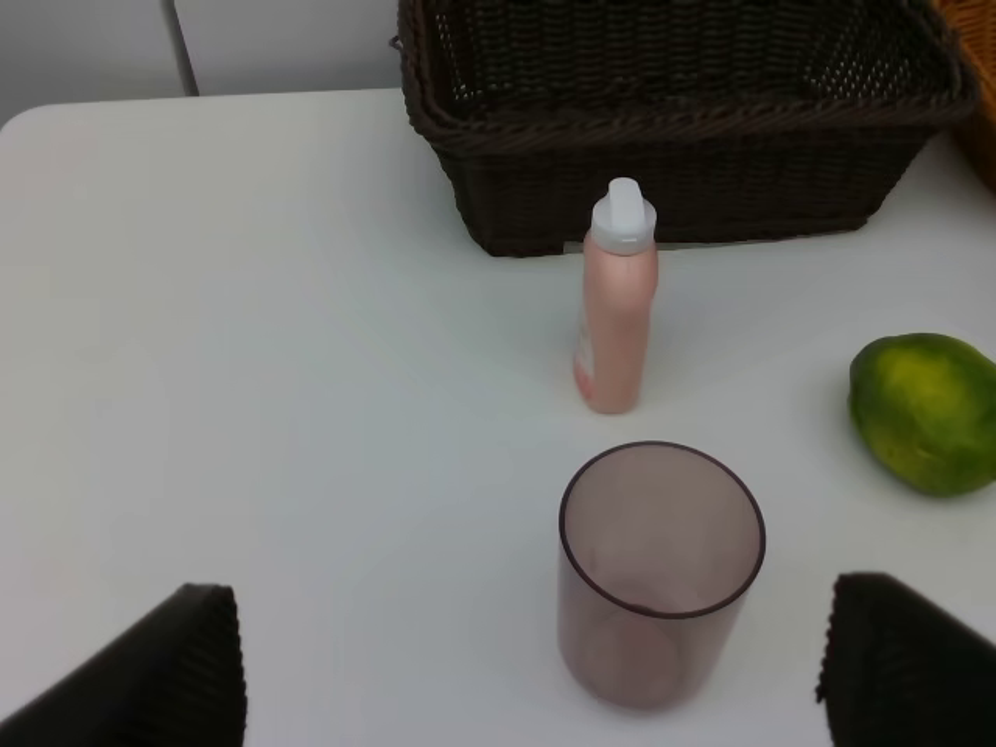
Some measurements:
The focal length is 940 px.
Input: Would the gripper's fingertips need to travel more than 60 centimetres in a straight line to reach the fruit at (922,400)? Answer yes or no.
Output: no
Input: The gripper should back off from the dark basket at (763,117); which way should it move sideways?
Output: left
Input: Assuming the pink bottle at (620,249) stays put, should the dark basket at (763,117) be carried down or up in the picture to reach it?
Output: down
